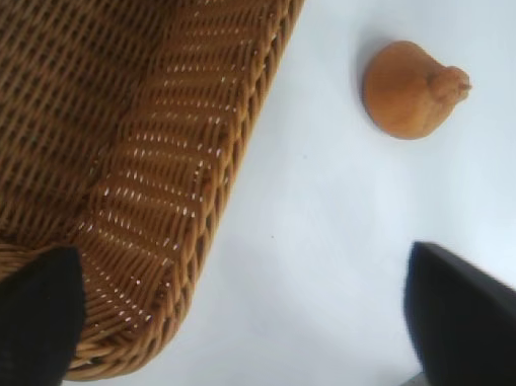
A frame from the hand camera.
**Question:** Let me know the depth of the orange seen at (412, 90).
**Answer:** ~421 mm.

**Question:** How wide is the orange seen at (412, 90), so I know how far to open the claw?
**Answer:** ~81 mm.

